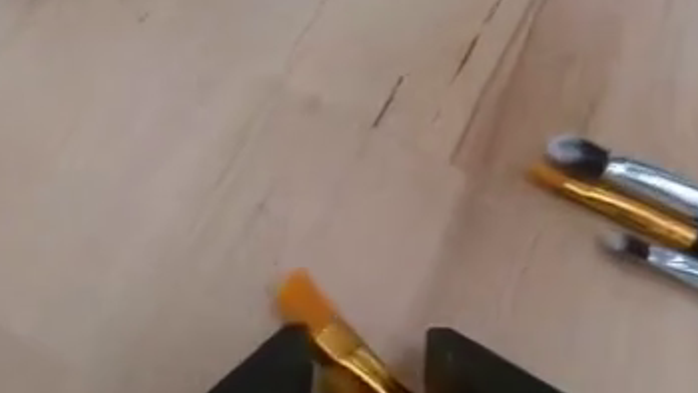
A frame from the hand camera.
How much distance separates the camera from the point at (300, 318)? The point at (300, 318) sits about 10.0 centimeters away.
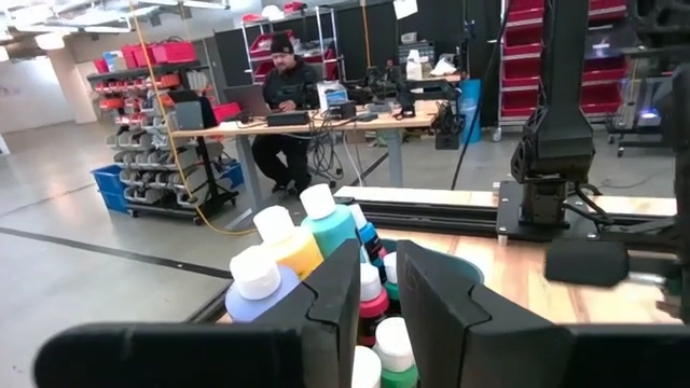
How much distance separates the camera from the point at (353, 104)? The point at (353, 104) sits about 211.5 centimeters away.
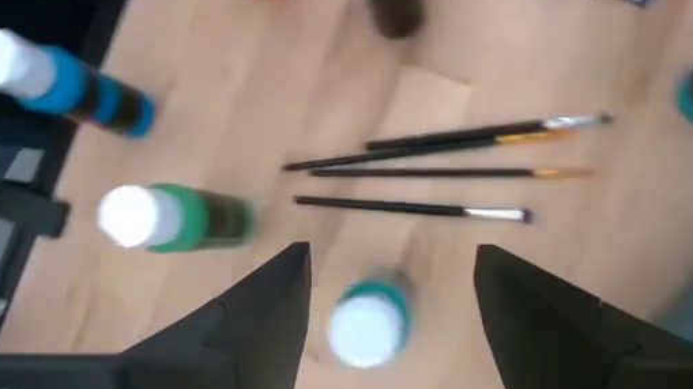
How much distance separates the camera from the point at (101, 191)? The point at (101, 191) sits about 30.2 centimeters away.
